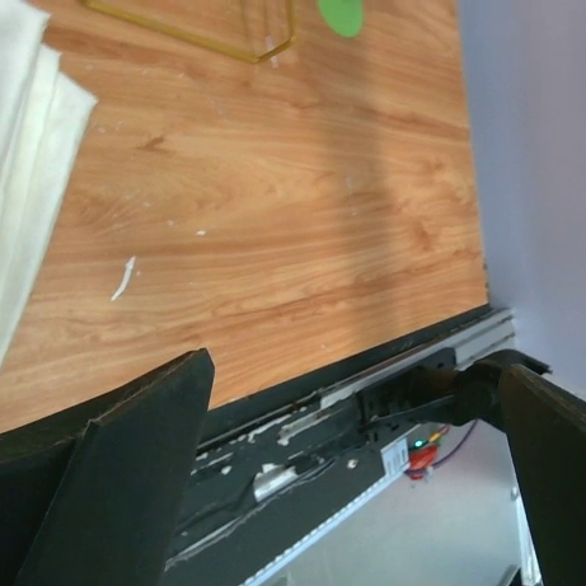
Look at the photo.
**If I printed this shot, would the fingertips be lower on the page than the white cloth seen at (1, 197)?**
yes

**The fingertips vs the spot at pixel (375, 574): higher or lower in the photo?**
higher

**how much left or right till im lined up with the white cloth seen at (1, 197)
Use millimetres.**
198 to the left

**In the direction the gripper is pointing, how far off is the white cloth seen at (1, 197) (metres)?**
0.135

